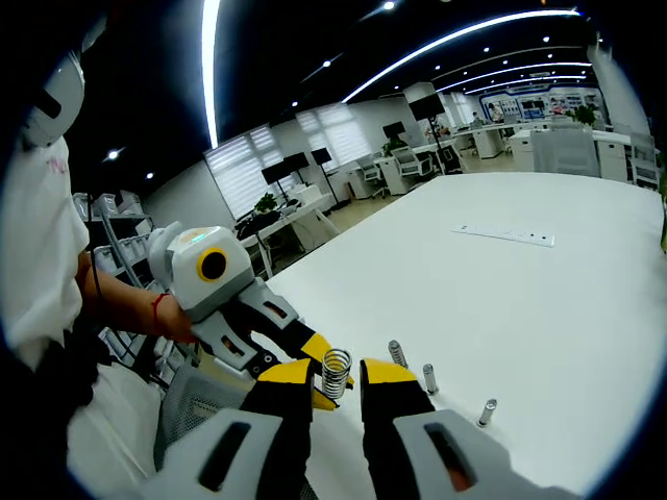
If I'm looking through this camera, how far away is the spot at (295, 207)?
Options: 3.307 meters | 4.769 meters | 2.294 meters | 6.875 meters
2.294 meters
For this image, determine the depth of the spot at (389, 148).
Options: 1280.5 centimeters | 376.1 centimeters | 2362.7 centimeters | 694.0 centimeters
376.1 centimeters
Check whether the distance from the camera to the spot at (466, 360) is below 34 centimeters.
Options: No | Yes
Yes
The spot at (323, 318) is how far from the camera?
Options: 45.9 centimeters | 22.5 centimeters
45.9 centimeters
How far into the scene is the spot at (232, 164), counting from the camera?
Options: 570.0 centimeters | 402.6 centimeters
402.6 centimeters
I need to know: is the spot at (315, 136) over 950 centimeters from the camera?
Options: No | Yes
No
